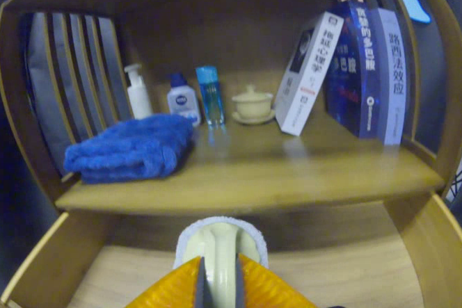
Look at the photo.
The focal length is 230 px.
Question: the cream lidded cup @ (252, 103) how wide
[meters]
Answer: 0.074

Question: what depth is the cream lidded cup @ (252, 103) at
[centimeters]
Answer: 39.6

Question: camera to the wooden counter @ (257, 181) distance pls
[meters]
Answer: 0.257

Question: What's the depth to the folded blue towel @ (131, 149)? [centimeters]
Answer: 27.8

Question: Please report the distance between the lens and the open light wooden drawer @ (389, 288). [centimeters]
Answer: 19.3

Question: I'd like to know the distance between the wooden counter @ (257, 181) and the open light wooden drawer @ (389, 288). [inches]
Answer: 9.8

